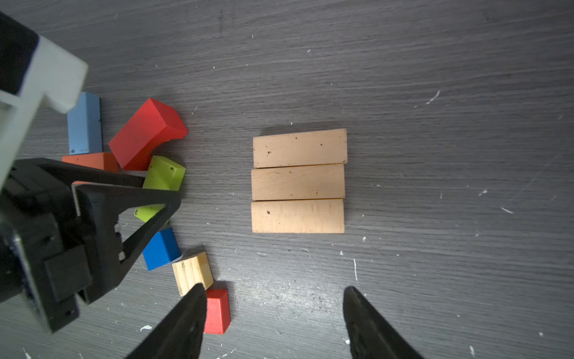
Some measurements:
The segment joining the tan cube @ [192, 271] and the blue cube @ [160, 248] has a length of 0.038 meters.
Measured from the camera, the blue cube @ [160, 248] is 0.192 meters away.
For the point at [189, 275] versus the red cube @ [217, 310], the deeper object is the point at [189, 275].
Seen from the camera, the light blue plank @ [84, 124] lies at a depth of 0.210 meters.
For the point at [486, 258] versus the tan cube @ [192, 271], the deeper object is the tan cube @ [192, 271].
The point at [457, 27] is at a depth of 0.140 meters.
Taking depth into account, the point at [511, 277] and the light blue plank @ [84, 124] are 0.387 meters apart.
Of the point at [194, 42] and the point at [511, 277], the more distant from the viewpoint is the point at [194, 42].
